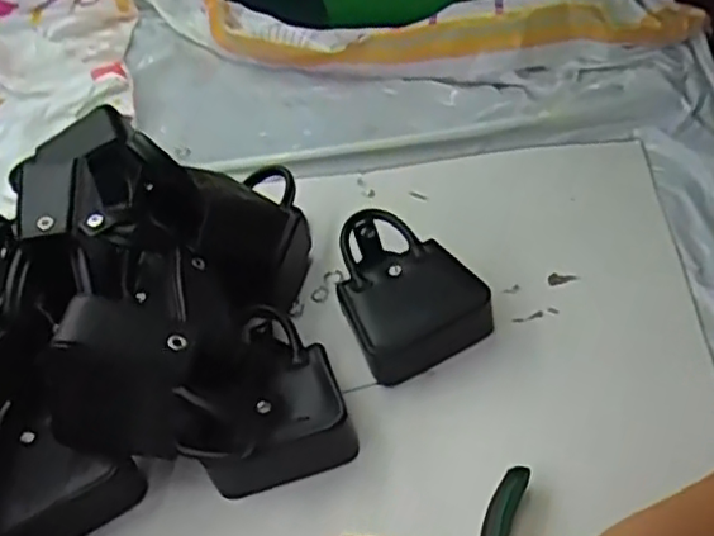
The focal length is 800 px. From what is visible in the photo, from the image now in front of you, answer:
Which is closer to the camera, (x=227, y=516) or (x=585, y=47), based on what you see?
(x=227, y=516)

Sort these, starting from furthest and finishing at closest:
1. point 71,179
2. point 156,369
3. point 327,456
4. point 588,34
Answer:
point 588,34 > point 71,179 > point 327,456 > point 156,369

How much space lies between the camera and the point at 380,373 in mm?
443

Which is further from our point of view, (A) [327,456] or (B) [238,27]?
(B) [238,27]

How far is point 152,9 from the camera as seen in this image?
2.689 ft

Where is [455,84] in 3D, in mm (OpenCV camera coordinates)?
(80, -149, 650)

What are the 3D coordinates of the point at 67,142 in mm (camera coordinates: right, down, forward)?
(-198, -86, 567)

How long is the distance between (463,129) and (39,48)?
42.3 centimetres

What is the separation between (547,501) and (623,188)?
0.242 metres

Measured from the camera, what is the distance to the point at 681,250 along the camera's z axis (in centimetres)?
47.2

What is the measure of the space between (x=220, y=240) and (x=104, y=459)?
129mm

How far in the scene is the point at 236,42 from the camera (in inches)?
28.32

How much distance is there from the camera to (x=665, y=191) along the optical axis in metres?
0.516

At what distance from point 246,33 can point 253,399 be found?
403mm

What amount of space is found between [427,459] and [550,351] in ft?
0.313

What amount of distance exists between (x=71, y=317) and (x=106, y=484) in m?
0.093

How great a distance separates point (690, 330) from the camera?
0.430 metres

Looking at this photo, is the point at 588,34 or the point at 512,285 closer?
the point at 512,285

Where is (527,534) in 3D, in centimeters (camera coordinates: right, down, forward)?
(8.1, 12.7, 37.3)

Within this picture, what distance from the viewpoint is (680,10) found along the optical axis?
62.2cm

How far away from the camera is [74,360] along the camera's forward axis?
367mm

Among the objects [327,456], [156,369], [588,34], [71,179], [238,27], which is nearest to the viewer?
[156,369]

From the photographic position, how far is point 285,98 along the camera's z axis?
68.0 cm
